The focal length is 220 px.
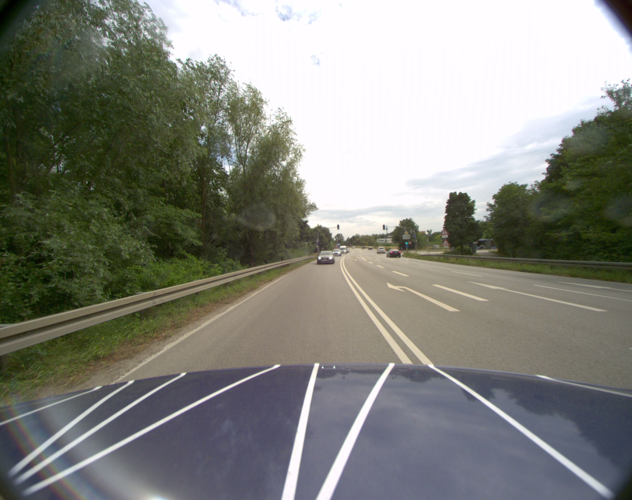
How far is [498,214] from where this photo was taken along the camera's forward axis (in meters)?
30.4

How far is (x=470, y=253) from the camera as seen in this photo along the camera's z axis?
37770mm

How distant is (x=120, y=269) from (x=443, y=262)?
26.3 m

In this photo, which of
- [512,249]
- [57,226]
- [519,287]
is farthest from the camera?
[512,249]

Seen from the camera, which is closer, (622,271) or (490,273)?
(622,271)

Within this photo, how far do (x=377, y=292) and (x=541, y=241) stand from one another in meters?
28.8

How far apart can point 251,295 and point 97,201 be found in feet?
17.8

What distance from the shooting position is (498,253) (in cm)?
4071

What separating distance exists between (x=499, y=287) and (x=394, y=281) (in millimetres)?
4187

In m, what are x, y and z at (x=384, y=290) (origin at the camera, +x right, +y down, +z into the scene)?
(2.71, 1.51, 8.92)

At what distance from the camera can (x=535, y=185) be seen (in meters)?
26.6

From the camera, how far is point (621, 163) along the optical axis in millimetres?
10423

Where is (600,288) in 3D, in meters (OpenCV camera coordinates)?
(10.89, 1.39, 8.52)

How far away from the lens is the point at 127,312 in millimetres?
3949

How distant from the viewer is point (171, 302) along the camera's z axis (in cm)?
504

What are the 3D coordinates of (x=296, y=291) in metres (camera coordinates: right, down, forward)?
(-0.84, 1.59, 9.04)

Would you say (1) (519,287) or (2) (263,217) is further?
(2) (263,217)

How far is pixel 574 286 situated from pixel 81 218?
17302mm

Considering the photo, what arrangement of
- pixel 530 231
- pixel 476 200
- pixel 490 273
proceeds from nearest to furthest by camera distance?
pixel 490 273 < pixel 530 231 < pixel 476 200

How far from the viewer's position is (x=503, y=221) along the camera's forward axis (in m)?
30.9

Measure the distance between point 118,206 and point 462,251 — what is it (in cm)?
4333

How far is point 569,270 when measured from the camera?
39.5 ft

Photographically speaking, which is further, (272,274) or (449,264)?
(449,264)
